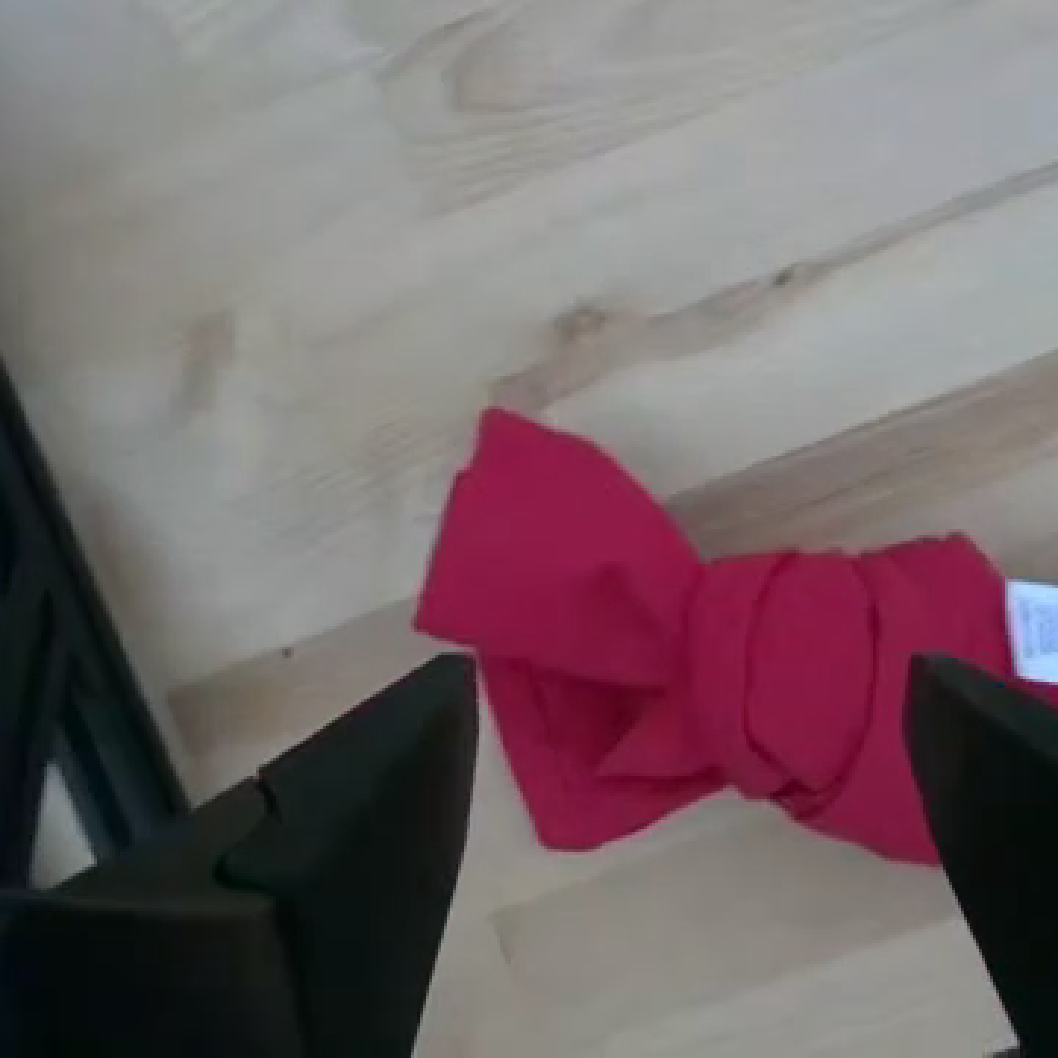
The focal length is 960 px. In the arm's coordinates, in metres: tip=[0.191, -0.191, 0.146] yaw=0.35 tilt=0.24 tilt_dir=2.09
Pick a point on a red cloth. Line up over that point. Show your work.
Red cloth: pixel (686, 677)
Spot straight below the gripper: (678, 562)
Error right in the image ≈ 0.002 m
Error up in the image ≈ -0.027 m
Image right, in the arm's axes = (cos(yaw), sin(yaw)) = (cos(0.35), sin(0.35)) = (0.939, 0.343)
Image up, in the arm's axes = (-sin(yaw), cos(yaw)) = (-0.343, 0.939)
Move = error right × image right + error up × image up = 0.002 × (0.939, 0.343) + (-0.027) × (-0.343, 0.939) = (0.011, -0.025) m
New position = tip + move = (0.191, -0.191) + (0.011, -0.025) = (0.202, -0.216) m
Length of the move = √(0.011² + (-0.025)²) = 0.027 m
Lined up before moving (within 0.02 m)? 0.027 ≥ 0.02, so no
